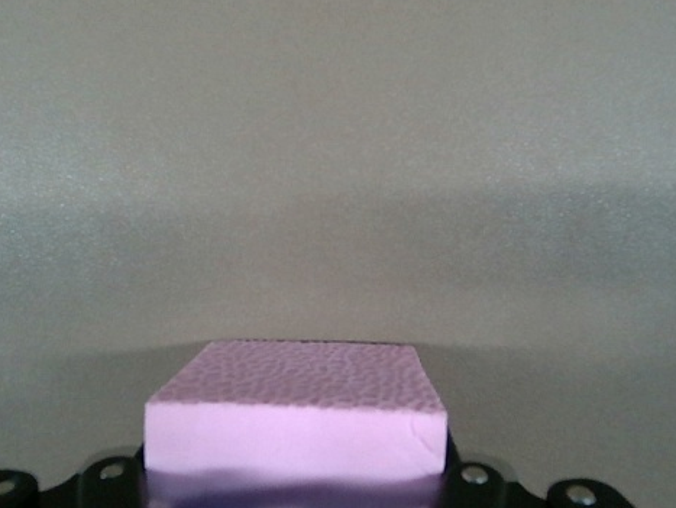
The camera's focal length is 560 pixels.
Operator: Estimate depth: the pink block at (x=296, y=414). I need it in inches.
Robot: That's 4.3 in.
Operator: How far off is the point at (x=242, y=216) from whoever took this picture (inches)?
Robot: 6.5 in or so.
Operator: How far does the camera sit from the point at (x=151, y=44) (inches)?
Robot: Around 6.4 in.
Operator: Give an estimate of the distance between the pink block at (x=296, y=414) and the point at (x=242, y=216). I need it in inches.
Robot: The distance is about 2.9 in.
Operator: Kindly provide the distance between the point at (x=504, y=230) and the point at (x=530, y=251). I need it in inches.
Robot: Close to 0.4 in.
